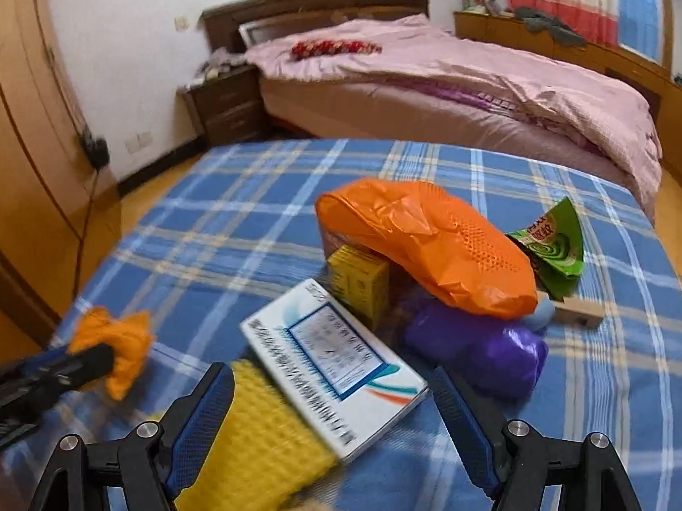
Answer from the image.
After spinning the image half a turn, is the green wrapper on the right-hand side? no
Would the left arm have the shorter reach to the green wrapper, if arms stood at the photo's left and right edges? no
